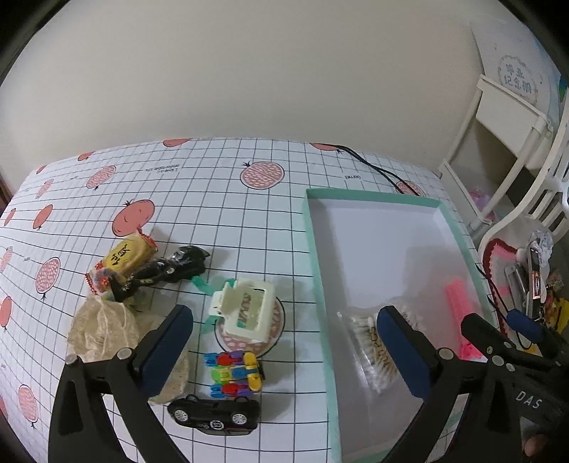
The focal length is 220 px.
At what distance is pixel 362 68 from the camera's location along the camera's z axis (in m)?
0.299

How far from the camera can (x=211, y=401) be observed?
0.132 m

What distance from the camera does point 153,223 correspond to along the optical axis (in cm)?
24.4

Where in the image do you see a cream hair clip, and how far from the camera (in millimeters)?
(245, 310), 166 millimeters

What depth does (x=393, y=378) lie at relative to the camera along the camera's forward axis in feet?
0.470

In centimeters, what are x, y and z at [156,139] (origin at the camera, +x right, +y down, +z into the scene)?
(-30.5, -25.5, 41.6)

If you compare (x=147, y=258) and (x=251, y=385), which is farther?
(x=147, y=258)

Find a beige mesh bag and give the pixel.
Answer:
[103,331]

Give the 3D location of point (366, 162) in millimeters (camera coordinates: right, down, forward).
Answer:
(149, -147, 350)

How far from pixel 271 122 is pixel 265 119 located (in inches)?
0.65

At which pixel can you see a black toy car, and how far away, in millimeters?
(215,415), 115 millimeters

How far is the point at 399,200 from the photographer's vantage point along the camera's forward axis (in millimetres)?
272

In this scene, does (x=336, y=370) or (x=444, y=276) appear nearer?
(x=336, y=370)

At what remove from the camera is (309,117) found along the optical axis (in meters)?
0.400

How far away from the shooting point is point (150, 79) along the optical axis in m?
0.298

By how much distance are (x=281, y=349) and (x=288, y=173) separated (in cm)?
24.4

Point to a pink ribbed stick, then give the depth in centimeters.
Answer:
(459,303), 19.1 centimeters

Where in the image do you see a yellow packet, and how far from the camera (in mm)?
(126,255), 187 mm

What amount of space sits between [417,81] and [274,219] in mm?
424

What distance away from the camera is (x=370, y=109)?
36.9cm

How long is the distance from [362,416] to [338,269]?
15.3cm

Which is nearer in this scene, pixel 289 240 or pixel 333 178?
pixel 289 240

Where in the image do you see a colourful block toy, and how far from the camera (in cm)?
[233,370], 13.2 cm
